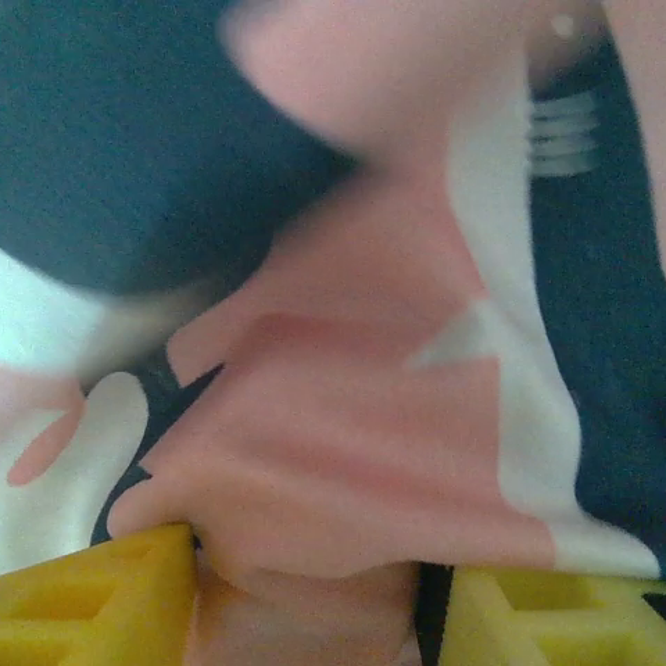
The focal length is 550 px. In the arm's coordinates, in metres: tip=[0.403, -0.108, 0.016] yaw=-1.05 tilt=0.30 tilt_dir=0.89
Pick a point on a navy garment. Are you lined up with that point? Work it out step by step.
Navy garment: at (96, 135)
Going straight down, the gripper lands at: (301, 536)
Gap right in the picture ≈ -0.032 m
Gap up in the picture ≈ 0.068 m
Picture right, in the arm's axes = (cos(yaw), sin(yaw)) = (cos(-1.05), sin(-1.05)) = (0.498, -0.867)
Picture up, in the arm's axes = (-sin(yaw), cos(yaw)) = (0.867, 0.498)
Move = gap right · picture right + gap up · picture up = -0.032 · (0.498, -0.867) + 0.068 · (0.867, 0.498) = (0.043, 0.062) m
Goal = tip + move = (0.403, -0.108) + (0.043, 0.062) = (0.446, -0.046) m
Distance to move = √(0.043² + 0.062²) = 0.075 m
Lined up (within 0.02 m)? 0.075 ≥ 0.02, so no
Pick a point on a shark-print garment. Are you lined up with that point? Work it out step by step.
Shark-print garment: at (462, 311)
Going straight down, the gripper lands at: (301, 536)
Gap right in the picture ≈ 0.026 m
Gap up in the picture ≈ 0.039 m
Picture right, in the arm's axes = (cos(yaw), sin(yaw)) = (cos(-1.05), sin(-1.05)) = (0.498, -0.867)
Picture up, in the arm's axes = (-sin(yaw), cos(yaw)) = (0.867, 0.498)
Move = gap right · picture right + gap up · picture up = 0.026 · (0.498, -0.867) + 0.039 · (0.867, 0.498) = (0.047, -0.003) m
Goal = tip + move = (0.403, -0.108) + (0.047, -0.003) = (0.450, -0.111) m
Distance to move = √(0.047² + (-0.003)²) = 0.047 m
Lined up (within 0.02 m)? 0.047 ≥ 0.02, so no
